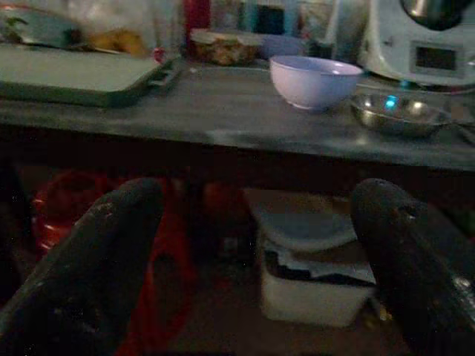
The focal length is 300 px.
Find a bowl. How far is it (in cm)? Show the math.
Pixel: (314, 84)
Edges: (271, 78), (352, 89)
Span in pixels = sqrt((352 - 271)^2 + (89 - 78)^2) = 82 px
Physical span: about 11.6 cm
Depth = focal length * physical span / span in pixels = 300 * 11.6 / 82 = 42.4 cm
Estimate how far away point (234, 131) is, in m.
0.358
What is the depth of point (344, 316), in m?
0.878
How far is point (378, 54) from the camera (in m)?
0.658
